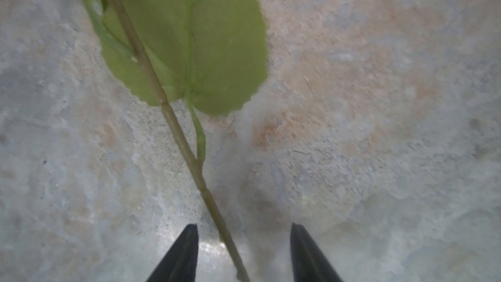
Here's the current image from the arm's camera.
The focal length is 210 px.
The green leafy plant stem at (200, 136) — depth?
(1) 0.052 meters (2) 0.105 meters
2
